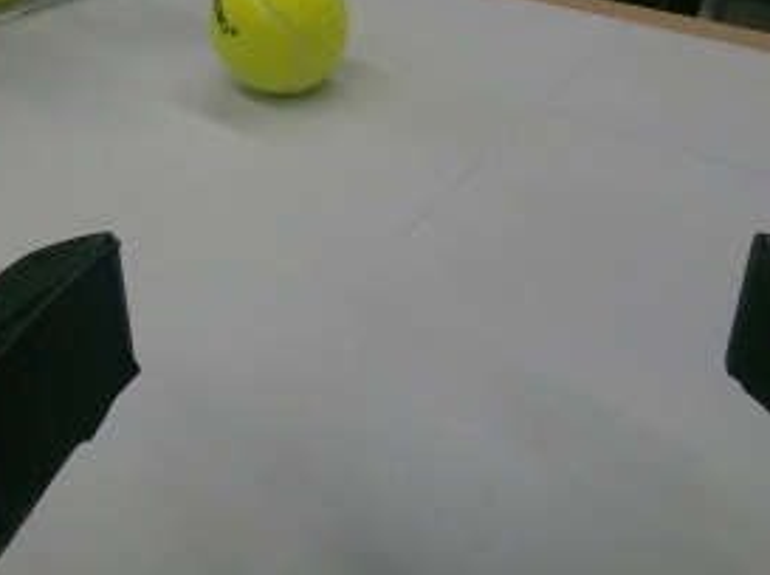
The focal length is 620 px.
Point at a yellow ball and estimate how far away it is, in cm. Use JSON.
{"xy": [280, 12], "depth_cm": 26.6}
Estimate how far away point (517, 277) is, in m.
0.207
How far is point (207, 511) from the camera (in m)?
0.143
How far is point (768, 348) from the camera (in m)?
0.084
